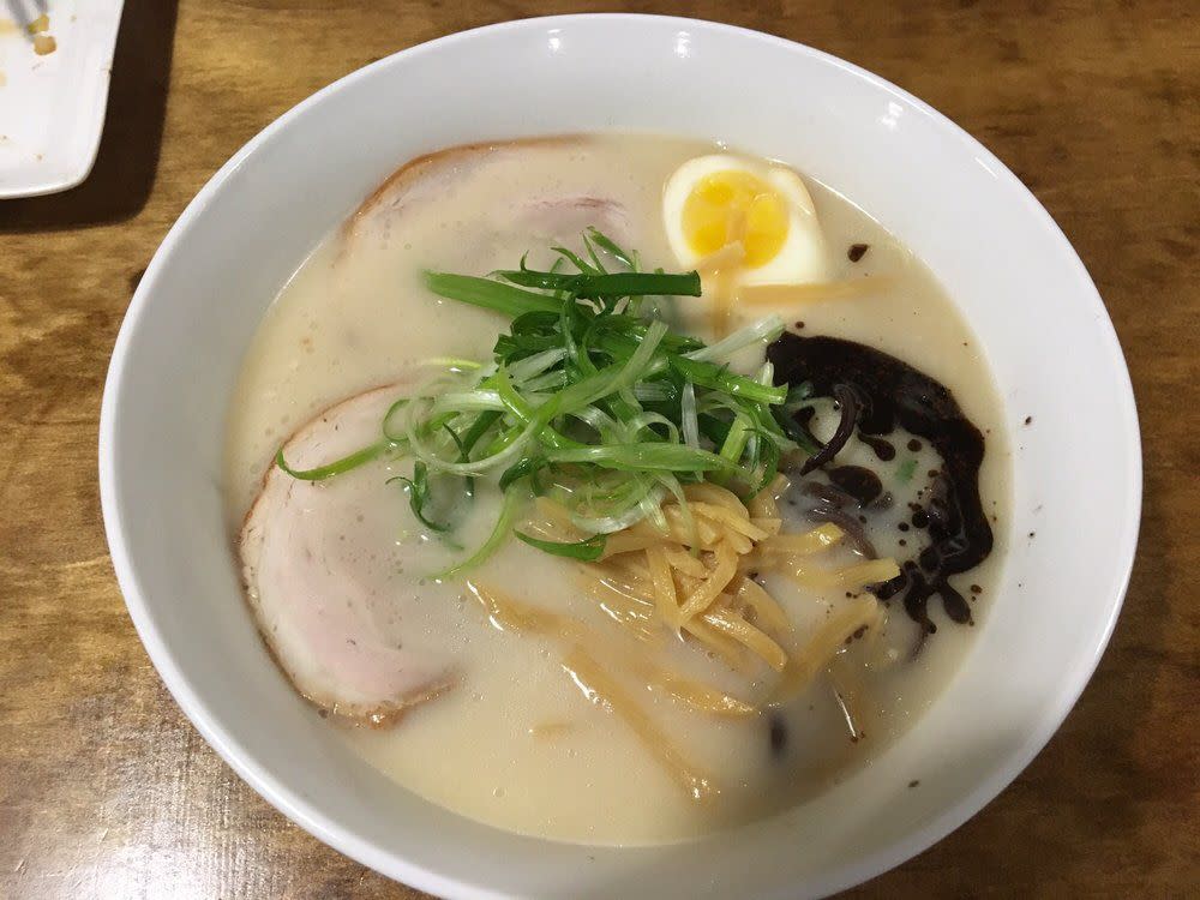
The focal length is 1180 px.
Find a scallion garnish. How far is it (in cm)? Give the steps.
Pixel: (587, 401)
Endpoints: (281, 451), (799, 390)
Size in the image = √((799 - 281)² + (451 - 390)²) = 522 px
True size ≈ 11.4 cm
Distance = focal length × true size / size in the image = 1180 × 11.4 / 522 = 25.8 cm
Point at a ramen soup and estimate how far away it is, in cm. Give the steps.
Pixel: (617, 484)
Endpoints: (233, 448), (1001, 526)
Size in the image = √((1001 - 233)² + (526 - 448)²) = 772 px
True size ≈ 17.0 cm
Distance = focal length × true size / size in the image = 1180 × 17.0 / 772 = 26.0 cm
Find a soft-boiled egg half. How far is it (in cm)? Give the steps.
Pixel: (744, 221)
Endpoints: (666, 186), (826, 257)
Size in the image = √((826 - 666)² + (257 - 186)²) = 175 px
True size ≈ 4.3 cm
Distance = focal length × true size / size in the image = 1180 × 4.3 / 175 = 29.0 cm
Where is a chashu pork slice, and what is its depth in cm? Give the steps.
Pixel: (341, 576)
Endpoints: (312, 420), (367, 723)
Size in the image = √((367 - 312)² + (723 - 420)²) = 308 px
True size ≈ 6.7 cm
Distance = focal length × true size / size in the image = 1180 × 6.7 / 308 = 25.7 cm
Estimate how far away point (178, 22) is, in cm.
34.2
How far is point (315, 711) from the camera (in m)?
0.24
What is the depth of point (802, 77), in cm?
28.1
